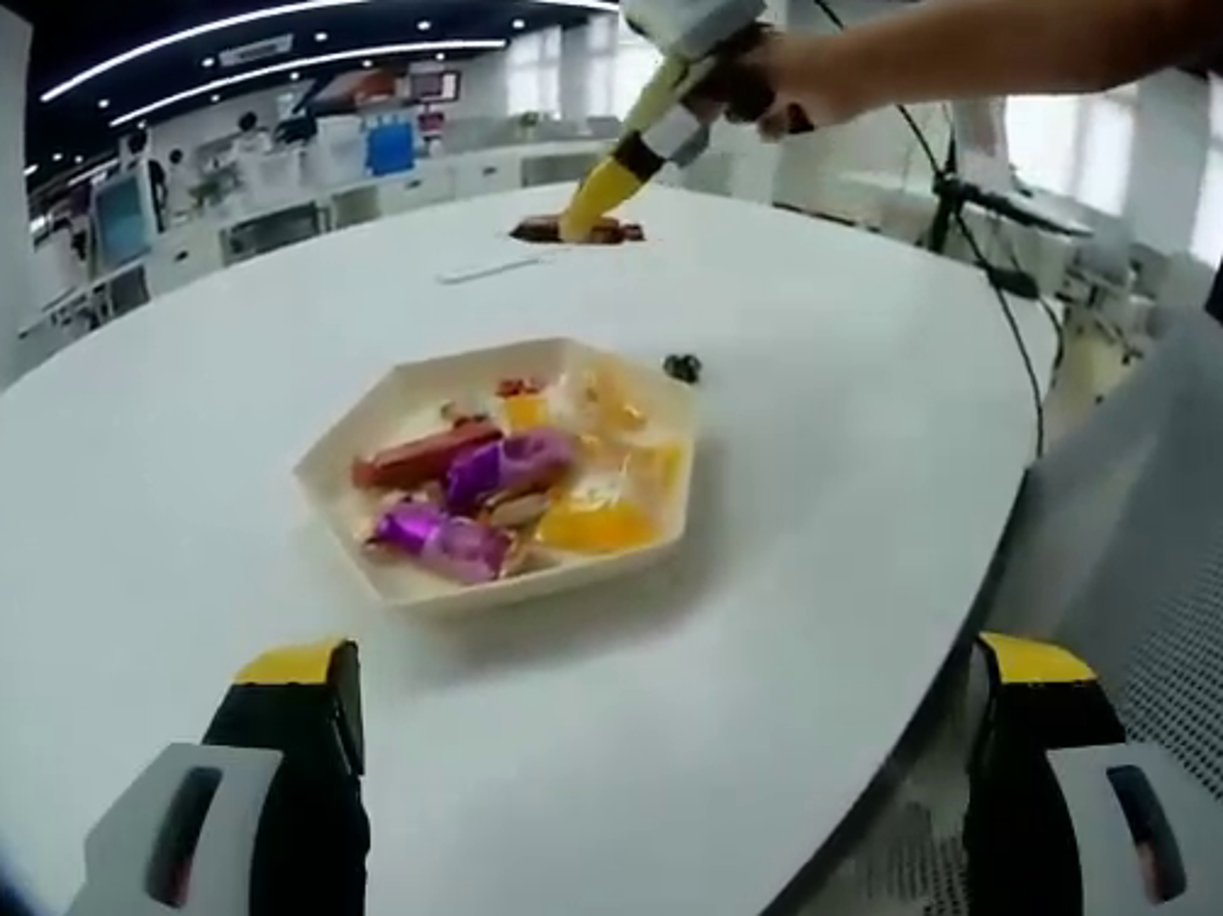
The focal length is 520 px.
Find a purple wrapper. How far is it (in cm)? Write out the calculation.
Location: (529, 459)
Edge pixels: (446, 486), (574, 447)
Apparent size = √((574 − 446)² + (486 − 447)²) = 134 px
True size ≈ 6.7 cm
Depth = focal length × true size ÷ apparent size = 520 × 6.7 ÷ 134 = 26.0 cm
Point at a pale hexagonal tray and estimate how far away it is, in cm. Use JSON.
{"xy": [400, 410], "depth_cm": 29.9}
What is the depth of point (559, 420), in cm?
28.2
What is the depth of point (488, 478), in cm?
23.7
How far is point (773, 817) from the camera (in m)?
0.132
